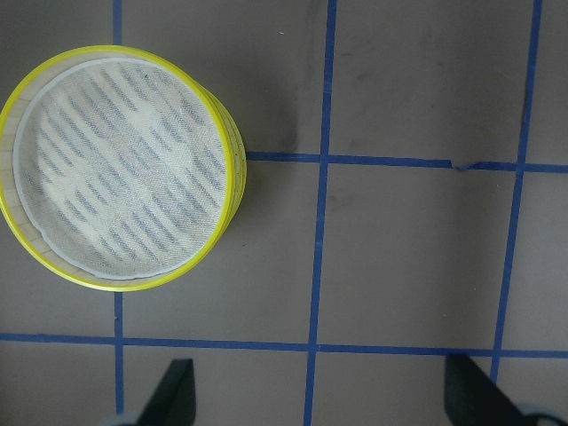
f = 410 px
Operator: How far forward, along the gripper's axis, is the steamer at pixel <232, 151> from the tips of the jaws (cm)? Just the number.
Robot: 21.9
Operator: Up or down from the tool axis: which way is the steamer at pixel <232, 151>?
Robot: up
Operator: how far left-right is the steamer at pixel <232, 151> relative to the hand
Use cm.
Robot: left by 6.1
